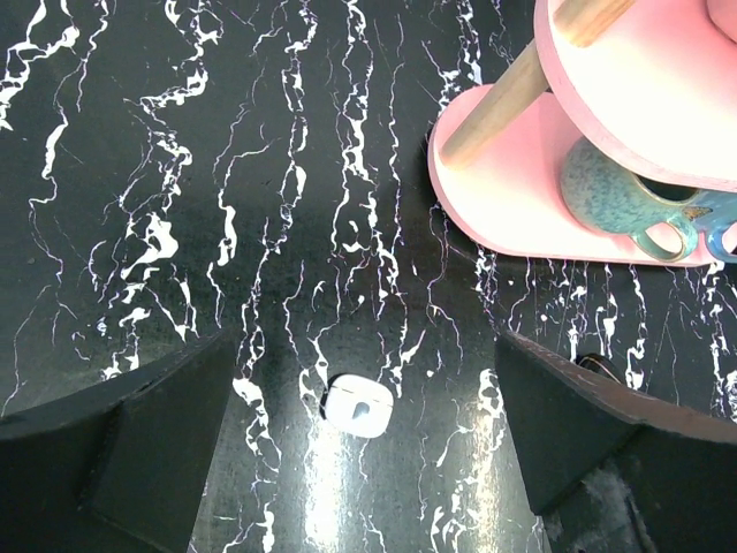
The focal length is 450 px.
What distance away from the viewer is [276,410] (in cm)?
36.2

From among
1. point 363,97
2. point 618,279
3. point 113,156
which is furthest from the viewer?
point 618,279

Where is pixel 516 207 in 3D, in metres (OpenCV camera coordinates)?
(0.141, -0.070, 0.432)

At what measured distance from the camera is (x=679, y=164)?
270 millimetres

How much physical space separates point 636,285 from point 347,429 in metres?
0.357

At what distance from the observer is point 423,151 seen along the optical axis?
1.480ft

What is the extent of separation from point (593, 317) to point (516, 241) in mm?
128

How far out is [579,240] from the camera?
44.4 cm

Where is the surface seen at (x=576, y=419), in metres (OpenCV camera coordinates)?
(0.043, 0.029, 0.092)

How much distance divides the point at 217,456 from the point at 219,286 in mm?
133

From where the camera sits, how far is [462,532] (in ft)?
1.251

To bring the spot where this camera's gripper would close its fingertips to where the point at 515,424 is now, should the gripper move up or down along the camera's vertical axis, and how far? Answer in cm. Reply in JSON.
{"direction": "down", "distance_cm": 2.2}

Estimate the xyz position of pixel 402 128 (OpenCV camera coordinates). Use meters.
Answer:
(0.032, -0.153, 0.451)

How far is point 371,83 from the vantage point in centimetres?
45.2

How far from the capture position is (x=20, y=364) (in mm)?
320

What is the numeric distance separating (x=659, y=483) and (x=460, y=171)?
38.3 centimetres

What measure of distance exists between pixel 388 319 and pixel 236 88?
0.254 metres

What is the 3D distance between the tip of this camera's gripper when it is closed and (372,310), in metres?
0.252

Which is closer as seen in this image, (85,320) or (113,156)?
(85,320)

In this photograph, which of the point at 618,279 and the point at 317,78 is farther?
the point at 618,279

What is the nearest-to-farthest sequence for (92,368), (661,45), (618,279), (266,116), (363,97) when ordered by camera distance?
(661,45), (92,368), (266,116), (363,97), (618,279)

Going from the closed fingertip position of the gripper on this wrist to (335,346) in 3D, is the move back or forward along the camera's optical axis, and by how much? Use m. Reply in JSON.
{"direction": "forward", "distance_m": 0.237}

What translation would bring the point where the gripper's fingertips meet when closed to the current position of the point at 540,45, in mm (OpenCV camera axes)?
(107, -164, 125)

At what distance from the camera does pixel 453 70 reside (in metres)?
0.484

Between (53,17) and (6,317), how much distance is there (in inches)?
10.09

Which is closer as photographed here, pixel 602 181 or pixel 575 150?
pixel 602 181

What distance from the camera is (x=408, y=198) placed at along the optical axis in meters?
0.435
